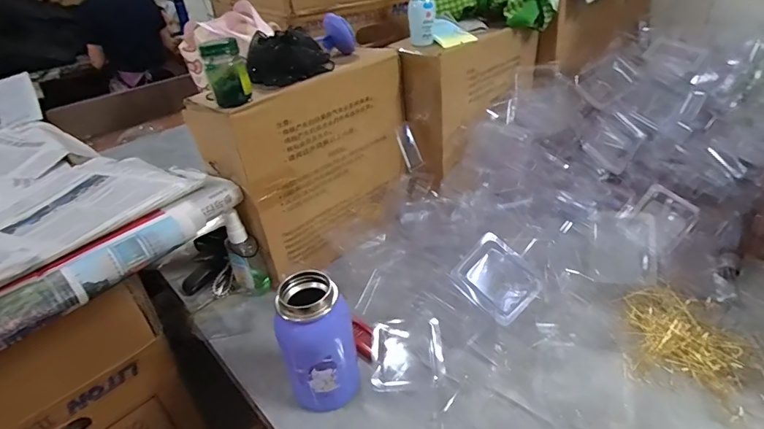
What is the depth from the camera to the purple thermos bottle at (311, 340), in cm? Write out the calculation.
Edges: (302, 271), (330, 411)
Actual size across the line of sight ≈ 14.4 cm
Size in pixels = sqrt((330 - 302)^2 + (411 - 271)^2) = 143 px
Focal length ≈ 430 px
Depth = focal length * actual size / size in pixels = 430 * 14.4 / 143 = 43.3 cm
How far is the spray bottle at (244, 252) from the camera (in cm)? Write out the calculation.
Edges: (230, 210), (257, 294)
Actual size across the line of sight ≈ 11.9 cm
Size in pixels = sqrt((257 - 230)^2 + (294 - 210)^2) = 88 px
Depth = focal length * actual size / size in pixels = 430 * 11.9 / 88 = 58.1 cm
